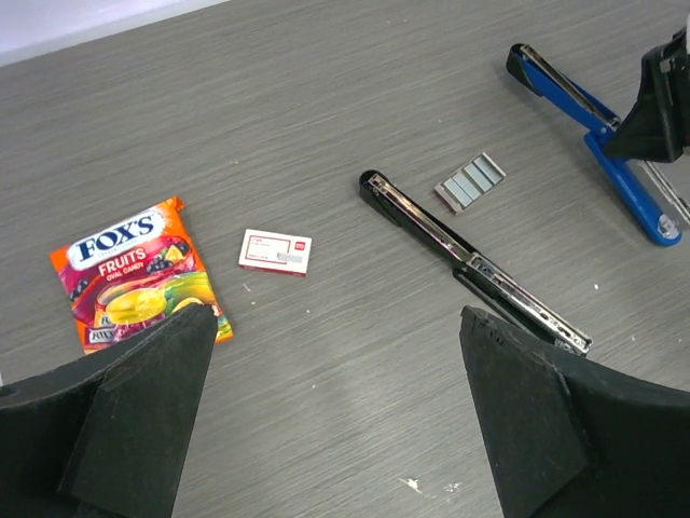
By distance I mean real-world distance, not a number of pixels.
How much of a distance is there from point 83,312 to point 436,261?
0.348m

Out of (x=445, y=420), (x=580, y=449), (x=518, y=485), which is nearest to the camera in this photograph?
(x=580, y=449)

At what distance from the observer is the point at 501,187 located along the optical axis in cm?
47.8

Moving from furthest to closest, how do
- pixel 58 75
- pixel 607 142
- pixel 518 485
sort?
1. pixel 58 75
2. pixel 607 142
3. pixel 518 485

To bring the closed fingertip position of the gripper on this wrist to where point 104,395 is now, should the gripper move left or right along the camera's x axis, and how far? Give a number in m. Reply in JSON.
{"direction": "left", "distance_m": 0.043}

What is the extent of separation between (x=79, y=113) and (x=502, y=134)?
495 mm

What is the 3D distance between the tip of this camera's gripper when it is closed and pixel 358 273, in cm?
29.2

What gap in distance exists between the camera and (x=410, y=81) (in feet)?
1.692

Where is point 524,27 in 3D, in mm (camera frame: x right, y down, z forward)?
(234, -307, 550)

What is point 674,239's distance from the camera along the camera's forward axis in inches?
17.95

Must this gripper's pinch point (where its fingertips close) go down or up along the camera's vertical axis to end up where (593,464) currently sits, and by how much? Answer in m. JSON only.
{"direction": "down", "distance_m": 0.017}

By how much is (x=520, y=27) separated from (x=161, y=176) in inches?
19.27

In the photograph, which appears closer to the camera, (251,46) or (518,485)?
(518,485)

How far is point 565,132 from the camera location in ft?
1.654

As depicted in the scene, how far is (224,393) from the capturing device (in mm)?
400

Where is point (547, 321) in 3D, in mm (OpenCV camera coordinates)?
(196, 58, 411)

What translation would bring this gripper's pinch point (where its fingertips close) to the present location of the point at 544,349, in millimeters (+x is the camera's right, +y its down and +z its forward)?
(51, 3, -48)

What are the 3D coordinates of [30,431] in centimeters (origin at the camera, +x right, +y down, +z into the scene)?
(-4.6, 2.5, 6.1)

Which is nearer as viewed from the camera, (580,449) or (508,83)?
(580,449)

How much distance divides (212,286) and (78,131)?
0.247 metres

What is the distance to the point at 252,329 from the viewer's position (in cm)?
41.9

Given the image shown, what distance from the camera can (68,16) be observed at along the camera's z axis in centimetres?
51.2

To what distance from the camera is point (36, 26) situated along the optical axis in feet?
1.661

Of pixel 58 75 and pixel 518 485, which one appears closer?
pixel 518 485

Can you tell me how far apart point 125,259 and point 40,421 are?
0.378m

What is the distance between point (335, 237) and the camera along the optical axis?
1.480ft

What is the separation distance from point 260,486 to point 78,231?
0.317 metres
